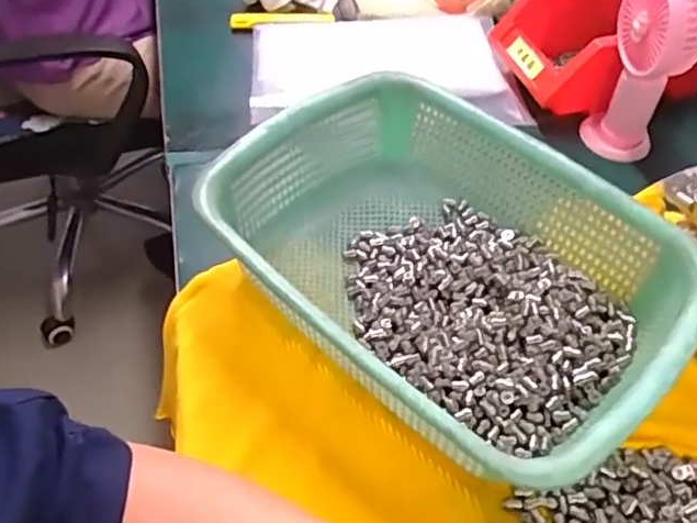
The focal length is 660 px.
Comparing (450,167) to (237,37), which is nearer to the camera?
(450,167)

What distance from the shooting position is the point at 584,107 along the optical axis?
0.607 metres

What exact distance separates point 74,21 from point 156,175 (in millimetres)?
445

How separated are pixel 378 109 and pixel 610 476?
0.997ft

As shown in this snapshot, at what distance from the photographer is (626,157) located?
0.583 meters

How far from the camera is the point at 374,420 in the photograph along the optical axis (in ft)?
1.320

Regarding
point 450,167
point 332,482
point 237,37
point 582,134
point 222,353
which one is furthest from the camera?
point 237,37

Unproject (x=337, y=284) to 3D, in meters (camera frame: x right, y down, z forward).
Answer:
(-0.008, 0.016, 0.462)

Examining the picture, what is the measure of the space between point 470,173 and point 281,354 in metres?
0.207

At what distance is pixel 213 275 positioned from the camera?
1.525 feet

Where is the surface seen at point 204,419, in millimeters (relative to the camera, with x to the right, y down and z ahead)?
(-91, 100, 415)

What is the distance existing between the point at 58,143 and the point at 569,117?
32.90 inches

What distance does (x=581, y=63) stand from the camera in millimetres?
572

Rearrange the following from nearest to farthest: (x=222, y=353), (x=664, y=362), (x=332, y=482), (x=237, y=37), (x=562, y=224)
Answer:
(x=664, y=362) < (x=332, y=482) < (x=222, y=353) < (x=562, y=224) < (x=237, y=37)

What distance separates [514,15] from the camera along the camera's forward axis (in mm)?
637

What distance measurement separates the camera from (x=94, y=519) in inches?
11.47

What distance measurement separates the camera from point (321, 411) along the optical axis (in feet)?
1.335

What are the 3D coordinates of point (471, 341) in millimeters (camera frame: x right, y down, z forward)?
(79, 51, 421)

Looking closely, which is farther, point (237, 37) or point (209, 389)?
point (237, 37)

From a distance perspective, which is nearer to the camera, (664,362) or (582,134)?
(664,362)

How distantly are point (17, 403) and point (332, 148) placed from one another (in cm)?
29.8

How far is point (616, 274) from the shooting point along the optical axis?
460 mm

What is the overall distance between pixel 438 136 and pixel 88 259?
1.198 m
